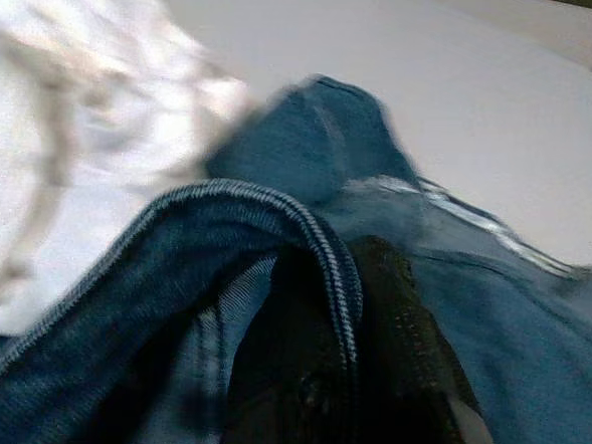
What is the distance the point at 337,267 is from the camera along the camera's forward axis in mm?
65

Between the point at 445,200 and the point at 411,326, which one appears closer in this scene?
the point at 411,326

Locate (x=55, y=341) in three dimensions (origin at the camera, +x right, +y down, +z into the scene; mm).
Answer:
(-37, 18, 63)

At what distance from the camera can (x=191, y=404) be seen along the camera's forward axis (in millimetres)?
91

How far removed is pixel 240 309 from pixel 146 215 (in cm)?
3.2

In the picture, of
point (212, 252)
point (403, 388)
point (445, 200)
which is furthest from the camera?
point (445, 200)

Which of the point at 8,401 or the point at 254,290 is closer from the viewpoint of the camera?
the point at 8,401

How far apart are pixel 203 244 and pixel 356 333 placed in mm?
31

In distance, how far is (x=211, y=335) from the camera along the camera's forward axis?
0.294ft

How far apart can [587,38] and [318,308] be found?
1.12 meters

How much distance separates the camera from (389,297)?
0.07 m

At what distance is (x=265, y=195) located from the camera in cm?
6.9

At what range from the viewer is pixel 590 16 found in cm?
85.1

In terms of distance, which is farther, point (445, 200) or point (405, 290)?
point (445, 200)

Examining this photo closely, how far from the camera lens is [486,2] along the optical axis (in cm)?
85.1

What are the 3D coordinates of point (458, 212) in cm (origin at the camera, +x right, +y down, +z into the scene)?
(8.8, -0.5, 21.8)

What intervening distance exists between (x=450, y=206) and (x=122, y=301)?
0.621 ft

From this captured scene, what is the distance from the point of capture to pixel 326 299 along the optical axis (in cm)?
6.3

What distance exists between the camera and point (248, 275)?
0.272ft

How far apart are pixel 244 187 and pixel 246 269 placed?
0.02 m

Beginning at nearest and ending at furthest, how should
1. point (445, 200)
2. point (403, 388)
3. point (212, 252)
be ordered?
point (403, 388)
point (212, 252)
point (445, 200)

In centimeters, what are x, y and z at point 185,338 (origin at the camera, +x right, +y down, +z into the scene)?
(-2.4, 2.5, 8.9)
